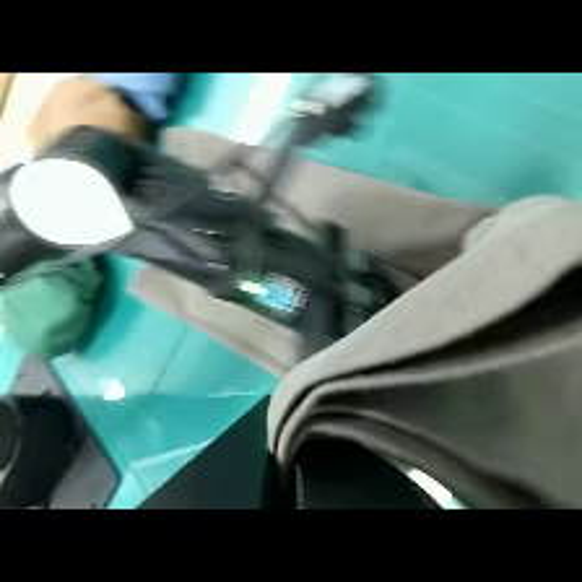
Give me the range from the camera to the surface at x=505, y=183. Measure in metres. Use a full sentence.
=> Seen from the camera, the surface at x=505, y=183 lies at a depth of 0.411m.
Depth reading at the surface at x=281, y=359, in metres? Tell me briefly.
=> From the lens, the surface at x=281, y=359 is about 0.532m away.
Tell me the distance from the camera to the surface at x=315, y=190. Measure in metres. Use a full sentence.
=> The distance from the camera to the surface at x=315, y=190 comes out to 0.507m.
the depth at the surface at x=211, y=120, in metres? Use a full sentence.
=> As far as I can tell, the surface at x=211, y=120 is 0.631m from the camera.
